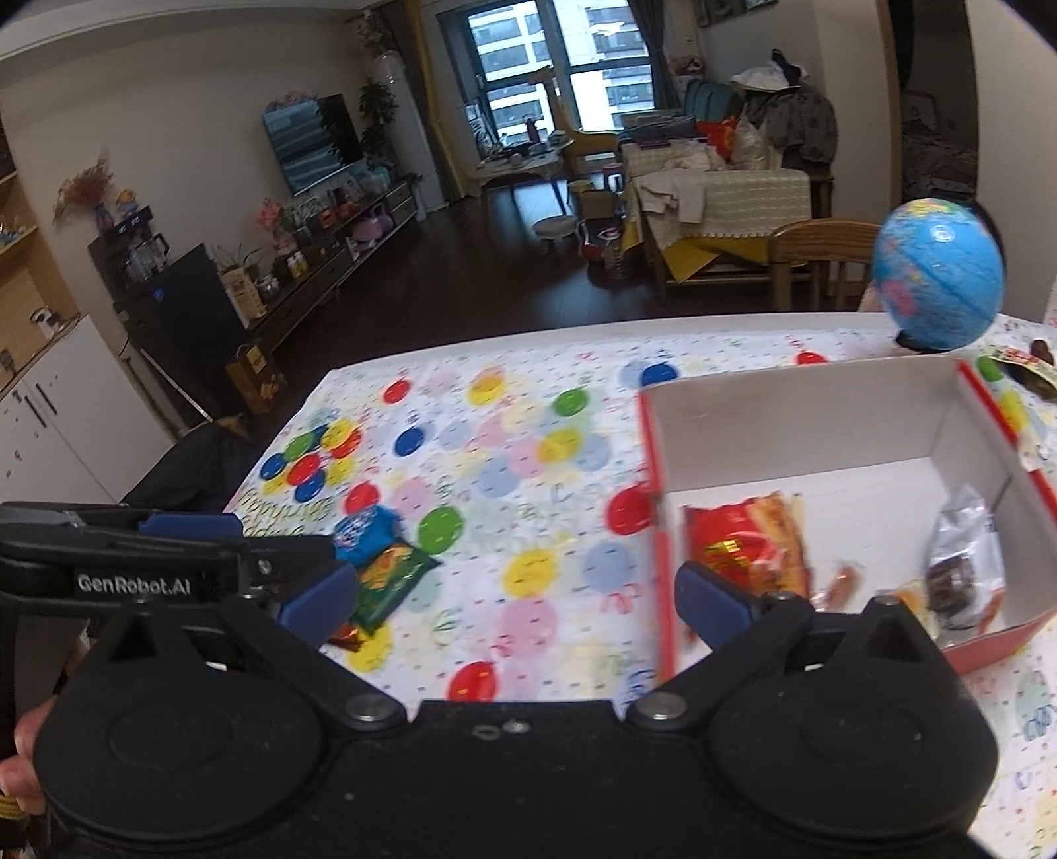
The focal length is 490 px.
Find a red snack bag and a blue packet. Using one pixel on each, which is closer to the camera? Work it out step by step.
Red snack bag: pixel (750, 541), depth ≈ 27.5 cm
Blue packet: pixel (368, 532), depth ≈ 40.5 cm
Compare the depths: 27.5 < 40.5
Closer to the camera: red snack bag
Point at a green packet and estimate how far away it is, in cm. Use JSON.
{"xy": [387, 579], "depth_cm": 39.1}
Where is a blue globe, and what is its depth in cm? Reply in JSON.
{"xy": [911, 269], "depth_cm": 29.0}
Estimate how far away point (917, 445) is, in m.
0.333
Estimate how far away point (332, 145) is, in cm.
330.9
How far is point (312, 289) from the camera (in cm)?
282.2
